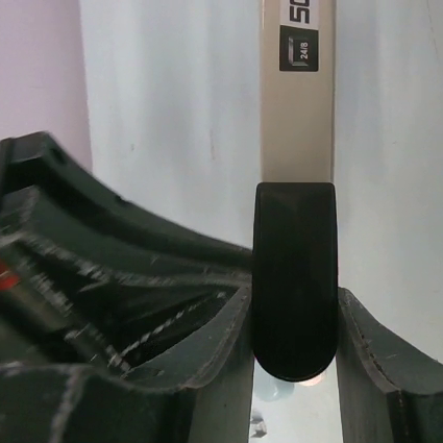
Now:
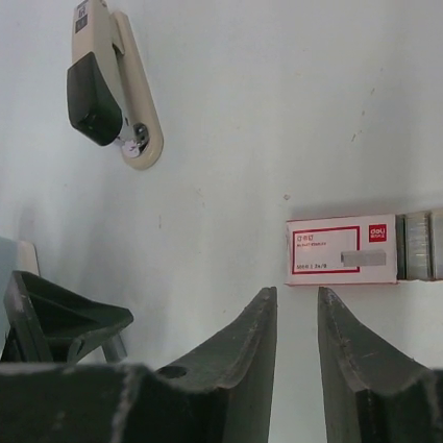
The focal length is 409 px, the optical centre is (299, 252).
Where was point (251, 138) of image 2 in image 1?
out of view
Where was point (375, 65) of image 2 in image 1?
out of view
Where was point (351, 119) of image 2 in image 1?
out of view
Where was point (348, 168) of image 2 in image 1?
out of view
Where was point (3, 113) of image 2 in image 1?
[218, 89]
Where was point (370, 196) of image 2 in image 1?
out of view
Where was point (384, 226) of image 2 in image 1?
out of view
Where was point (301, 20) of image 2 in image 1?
out of view
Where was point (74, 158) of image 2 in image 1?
hidden
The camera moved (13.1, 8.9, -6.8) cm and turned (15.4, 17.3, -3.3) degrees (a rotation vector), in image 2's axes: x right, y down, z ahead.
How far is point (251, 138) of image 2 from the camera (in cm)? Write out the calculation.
Same point in image 1: out of view, so can't triangulate
Depth ≈ 28.4 cm
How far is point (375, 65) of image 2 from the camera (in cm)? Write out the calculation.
Same point in image 1: out of view, so can't triangulate
Depth ≈ 25.4 cm
